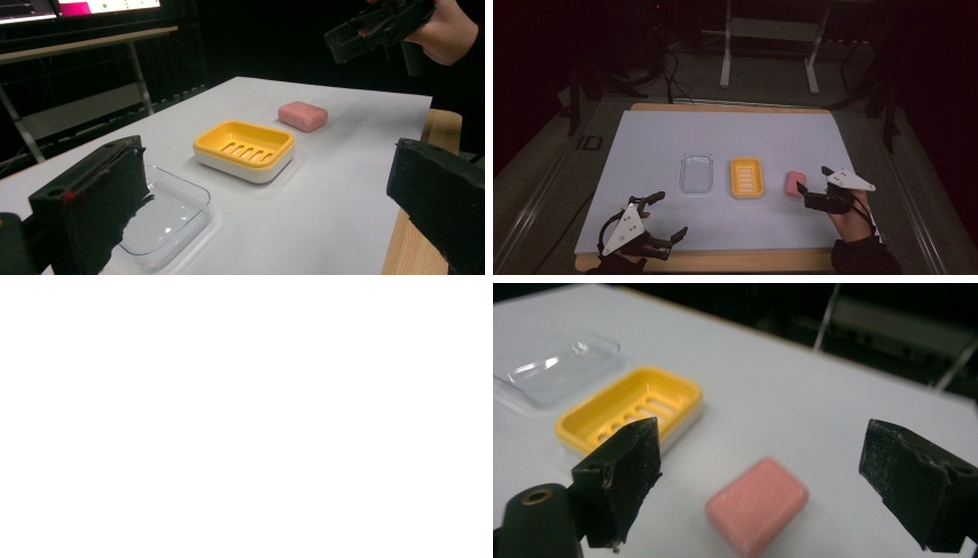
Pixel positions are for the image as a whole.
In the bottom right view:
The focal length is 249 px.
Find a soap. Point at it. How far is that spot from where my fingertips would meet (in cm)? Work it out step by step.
Where the fingertips would meet: pixel (754, 439), depth ≈ 11.2 cm
Soap: pixel (756, 505), depth ≈ 19.0 cm
Ahead = object depth - fingertip depth = 19.0 - 11.2 = 7.8 cm
Right of the fingertips ≈ 0.8 cm
Down from the fingertips ≈ 5.6 cm
Straight-line distance = √(ahead² + right² + down²) = √(7.8² + 0.8² + 5.6²) = 9.6 cm
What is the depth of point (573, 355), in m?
0.360
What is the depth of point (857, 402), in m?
0.347
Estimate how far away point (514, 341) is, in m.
0.374
